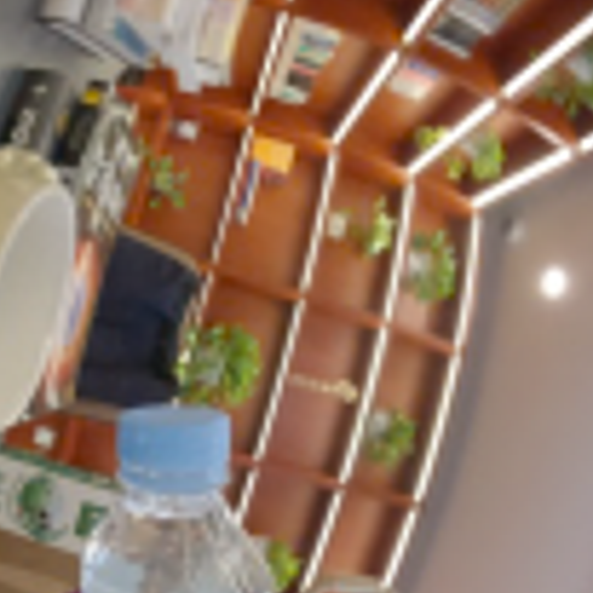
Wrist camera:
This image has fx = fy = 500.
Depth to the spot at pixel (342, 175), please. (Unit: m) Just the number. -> 2.63
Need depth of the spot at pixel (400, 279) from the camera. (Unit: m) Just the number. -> 2.45
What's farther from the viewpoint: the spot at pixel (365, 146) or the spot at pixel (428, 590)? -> spot at pixel (365, 146)
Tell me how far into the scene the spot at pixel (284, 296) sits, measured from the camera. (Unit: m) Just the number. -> 2.36
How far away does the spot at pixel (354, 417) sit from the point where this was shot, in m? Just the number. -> 2.34
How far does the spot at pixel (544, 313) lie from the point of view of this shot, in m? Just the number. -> 2.16
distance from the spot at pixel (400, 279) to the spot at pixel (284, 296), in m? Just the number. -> 0.58
